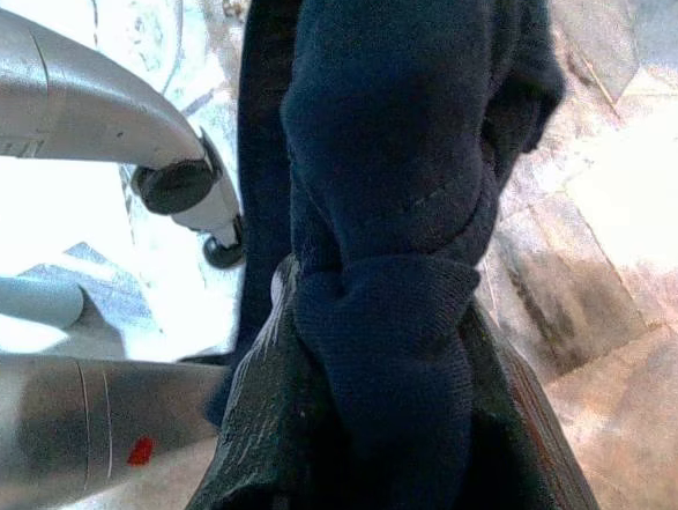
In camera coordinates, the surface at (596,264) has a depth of 0.77 m.
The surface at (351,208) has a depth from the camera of 0.06 m.
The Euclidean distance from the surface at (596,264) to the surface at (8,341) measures 1.05 m.
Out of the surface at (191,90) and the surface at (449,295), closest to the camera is the surface at (449,295).
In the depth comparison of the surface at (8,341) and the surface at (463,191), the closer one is the surface at (463,191).
